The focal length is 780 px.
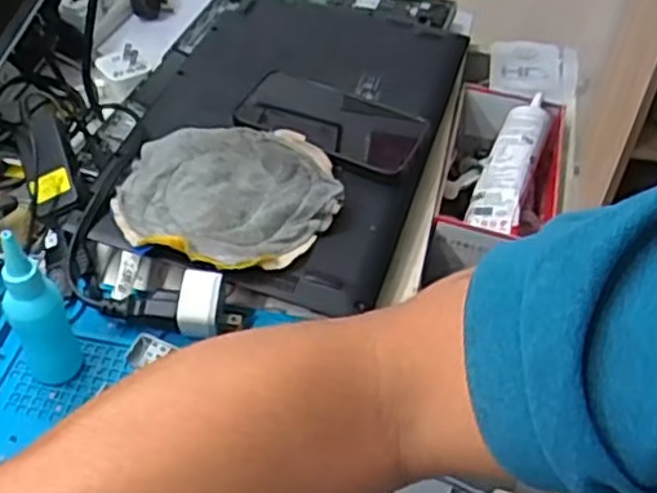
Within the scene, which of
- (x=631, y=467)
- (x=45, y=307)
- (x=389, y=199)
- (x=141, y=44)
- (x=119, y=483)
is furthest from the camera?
(x=141, y=44)

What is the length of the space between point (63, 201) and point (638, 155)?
0.986 meters

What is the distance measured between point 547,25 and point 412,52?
87.0 centimetres

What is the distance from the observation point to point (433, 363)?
1.036 feet

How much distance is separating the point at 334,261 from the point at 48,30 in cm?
45.8

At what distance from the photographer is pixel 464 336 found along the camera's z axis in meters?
0.308

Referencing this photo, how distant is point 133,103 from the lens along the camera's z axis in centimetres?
69.7

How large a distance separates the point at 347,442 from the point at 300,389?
0.103ft

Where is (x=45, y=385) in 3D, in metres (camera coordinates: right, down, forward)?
(-0.190, 0.093, 0.504)

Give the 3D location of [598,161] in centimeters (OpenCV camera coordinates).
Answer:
(46.2, -14.7, 143.1)

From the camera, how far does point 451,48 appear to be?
0.741 meters

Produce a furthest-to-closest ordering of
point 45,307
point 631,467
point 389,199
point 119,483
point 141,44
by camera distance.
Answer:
point 141,44 → point 389,199 → point 45,307 → point 119,483 → point 631,467

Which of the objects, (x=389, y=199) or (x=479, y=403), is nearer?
(x=479, y=403)

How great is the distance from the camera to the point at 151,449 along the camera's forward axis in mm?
315

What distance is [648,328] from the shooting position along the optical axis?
0.267m

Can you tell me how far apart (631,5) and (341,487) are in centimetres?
116.3

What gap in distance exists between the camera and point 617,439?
0.270 meters

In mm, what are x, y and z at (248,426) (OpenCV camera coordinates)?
(-34, 74, 318)

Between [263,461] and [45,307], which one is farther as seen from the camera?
[45,307]

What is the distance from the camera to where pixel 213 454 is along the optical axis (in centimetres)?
31.3

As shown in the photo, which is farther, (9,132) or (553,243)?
(9,132)

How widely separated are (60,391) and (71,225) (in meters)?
0.128

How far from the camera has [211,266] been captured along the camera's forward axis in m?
0.525
